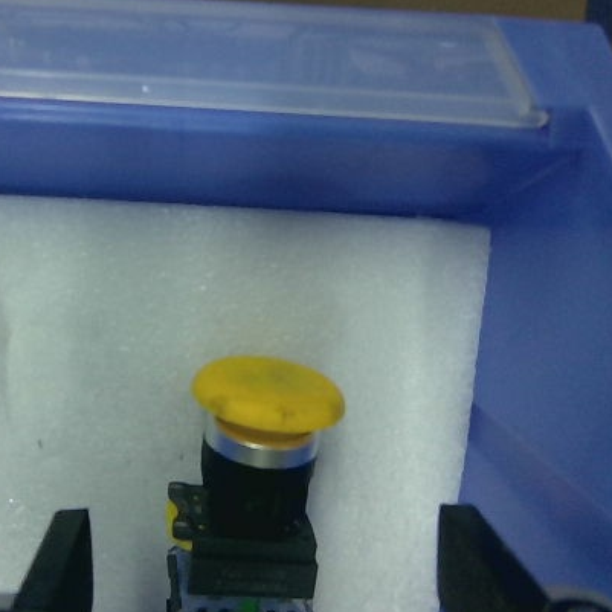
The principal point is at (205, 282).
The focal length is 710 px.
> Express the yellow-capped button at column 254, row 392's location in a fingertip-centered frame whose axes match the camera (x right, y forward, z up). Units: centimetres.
(-0.1, 1.0, 3.1)
